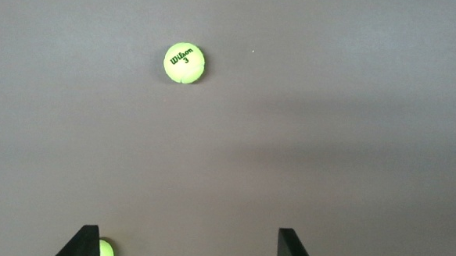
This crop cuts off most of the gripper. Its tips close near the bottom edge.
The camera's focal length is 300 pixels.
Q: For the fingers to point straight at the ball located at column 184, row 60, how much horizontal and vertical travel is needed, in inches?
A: 1.1 to the left / 5.8 up
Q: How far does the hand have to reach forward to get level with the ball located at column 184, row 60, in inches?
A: 13.4
